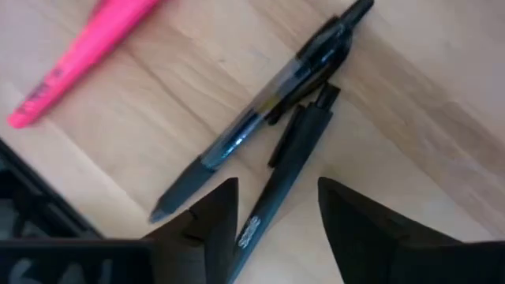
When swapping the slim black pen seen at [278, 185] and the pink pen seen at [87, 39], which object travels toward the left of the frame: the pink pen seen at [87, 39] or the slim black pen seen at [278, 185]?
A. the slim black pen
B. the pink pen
A
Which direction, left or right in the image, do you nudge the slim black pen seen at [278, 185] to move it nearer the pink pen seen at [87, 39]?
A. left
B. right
A
